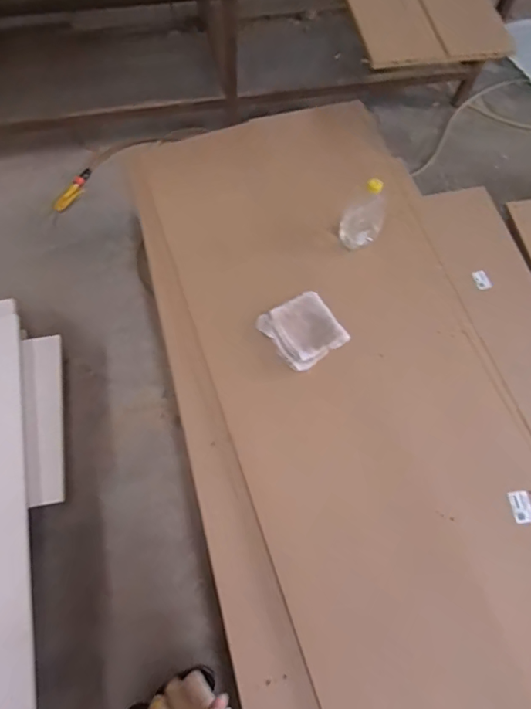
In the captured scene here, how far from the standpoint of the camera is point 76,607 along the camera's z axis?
114.4 cm

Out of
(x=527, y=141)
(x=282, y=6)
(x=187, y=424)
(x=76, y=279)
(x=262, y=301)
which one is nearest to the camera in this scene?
(x=187, y=424)

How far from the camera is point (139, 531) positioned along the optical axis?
1.228m

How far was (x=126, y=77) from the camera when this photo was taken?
215.9 cm

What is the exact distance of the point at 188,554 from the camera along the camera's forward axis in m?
1.218

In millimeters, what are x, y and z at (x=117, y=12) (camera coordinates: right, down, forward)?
(-603, -1392, 1885)

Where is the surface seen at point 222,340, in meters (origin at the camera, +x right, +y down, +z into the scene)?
(-0.099, -0.033, 1.071)

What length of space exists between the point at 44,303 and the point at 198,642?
3.585 ft

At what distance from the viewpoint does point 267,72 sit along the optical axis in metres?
1.734

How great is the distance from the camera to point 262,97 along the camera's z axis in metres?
1.650

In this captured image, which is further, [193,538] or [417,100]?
[417,100]

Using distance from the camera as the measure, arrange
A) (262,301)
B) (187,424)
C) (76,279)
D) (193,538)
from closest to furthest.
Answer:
1. (187,424)
2. (262,301)
3. (193,538)
4. (76,279)

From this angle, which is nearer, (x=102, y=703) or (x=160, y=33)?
(x=102, y=703)

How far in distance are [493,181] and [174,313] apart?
128.8 centimetres

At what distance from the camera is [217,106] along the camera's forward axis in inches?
64.96

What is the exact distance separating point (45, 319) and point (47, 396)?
415 millimetres

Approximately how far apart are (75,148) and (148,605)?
1509 millimetres

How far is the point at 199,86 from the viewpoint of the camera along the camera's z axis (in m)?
2.207

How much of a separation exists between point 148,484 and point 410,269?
879mm

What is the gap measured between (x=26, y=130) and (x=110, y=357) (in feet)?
2.881

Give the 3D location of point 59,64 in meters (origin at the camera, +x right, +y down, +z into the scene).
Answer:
(-0.908, -1.275, 2.034)

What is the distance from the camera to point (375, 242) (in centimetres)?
111.7

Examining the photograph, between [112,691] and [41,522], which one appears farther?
[41,522]
